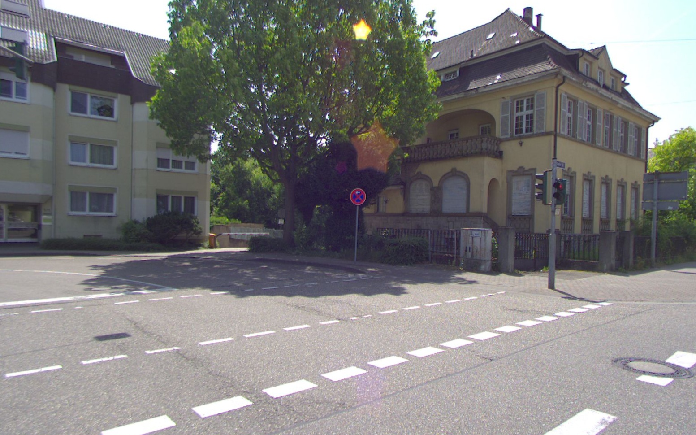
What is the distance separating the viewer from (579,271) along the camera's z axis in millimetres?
16057

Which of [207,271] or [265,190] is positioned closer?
[207,271]

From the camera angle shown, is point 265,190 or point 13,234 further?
point 265,190

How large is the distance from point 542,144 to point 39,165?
25546 millimetres

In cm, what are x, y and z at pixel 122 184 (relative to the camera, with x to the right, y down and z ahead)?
(-1353, -191, 2639)

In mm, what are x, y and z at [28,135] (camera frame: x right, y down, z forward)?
(-16423, -4059, 22593)

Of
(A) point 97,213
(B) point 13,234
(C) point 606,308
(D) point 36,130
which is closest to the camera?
(C) point 606,308

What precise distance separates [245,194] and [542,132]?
36309 mm

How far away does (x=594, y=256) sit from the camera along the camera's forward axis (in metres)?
20.4

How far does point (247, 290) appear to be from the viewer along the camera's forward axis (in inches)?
435

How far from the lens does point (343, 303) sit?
9.27 metres

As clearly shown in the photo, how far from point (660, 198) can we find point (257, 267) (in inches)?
645

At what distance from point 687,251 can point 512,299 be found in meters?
19.3

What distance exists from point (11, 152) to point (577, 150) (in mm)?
28785

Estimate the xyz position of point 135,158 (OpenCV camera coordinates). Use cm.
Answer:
(-1253, -333, 2610)

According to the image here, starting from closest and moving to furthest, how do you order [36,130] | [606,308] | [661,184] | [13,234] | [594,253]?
[606,308]
[661,184]
[594,253]
[36,130]
[13,234]

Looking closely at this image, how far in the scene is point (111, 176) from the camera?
2605 centimetres

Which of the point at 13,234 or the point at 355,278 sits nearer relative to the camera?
the point at 355,278

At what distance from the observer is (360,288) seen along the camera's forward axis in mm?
11509

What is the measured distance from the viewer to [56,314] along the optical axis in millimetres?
7986

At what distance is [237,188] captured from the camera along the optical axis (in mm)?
51055

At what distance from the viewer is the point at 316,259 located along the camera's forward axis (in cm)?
1859

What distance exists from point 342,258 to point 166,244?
14258mm
